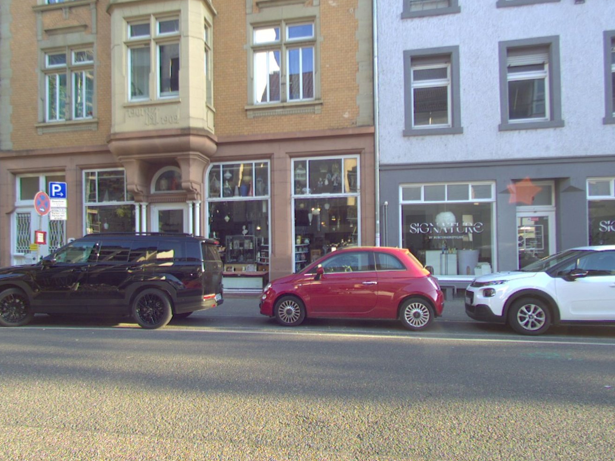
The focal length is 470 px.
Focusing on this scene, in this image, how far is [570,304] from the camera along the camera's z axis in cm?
809

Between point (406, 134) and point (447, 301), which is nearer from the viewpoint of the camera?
point (447, 301)

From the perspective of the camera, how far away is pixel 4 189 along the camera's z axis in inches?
554

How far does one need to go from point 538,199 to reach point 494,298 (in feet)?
18.7

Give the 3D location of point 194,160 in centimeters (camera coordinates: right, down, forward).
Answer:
(-308, -186, 1253)

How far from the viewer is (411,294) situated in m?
8.47

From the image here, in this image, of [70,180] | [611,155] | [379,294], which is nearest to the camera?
[379,294]

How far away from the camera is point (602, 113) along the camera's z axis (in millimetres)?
12283

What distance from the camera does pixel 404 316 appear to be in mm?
8508

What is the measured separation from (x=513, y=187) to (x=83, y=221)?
40.1 ft

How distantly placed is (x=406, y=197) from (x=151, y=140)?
6981 millimetres

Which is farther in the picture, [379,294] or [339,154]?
[339,154]

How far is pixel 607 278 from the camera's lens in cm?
813

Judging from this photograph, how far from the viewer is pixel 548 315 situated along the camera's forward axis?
8.18 meters

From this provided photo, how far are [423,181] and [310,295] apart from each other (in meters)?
5.49

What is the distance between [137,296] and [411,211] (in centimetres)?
1207

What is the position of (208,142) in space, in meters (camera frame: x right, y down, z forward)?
(-2.71, -2.35, 12.57)

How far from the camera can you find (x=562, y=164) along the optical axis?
485 inches

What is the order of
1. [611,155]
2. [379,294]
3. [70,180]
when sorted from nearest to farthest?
[379,294]
[611,155]
[70,180]

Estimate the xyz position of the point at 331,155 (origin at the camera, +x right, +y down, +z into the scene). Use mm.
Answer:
(628, -1994, 13055)

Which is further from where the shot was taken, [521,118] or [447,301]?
[521,118]

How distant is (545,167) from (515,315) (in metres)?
5.65

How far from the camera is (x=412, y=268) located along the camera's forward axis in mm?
8684
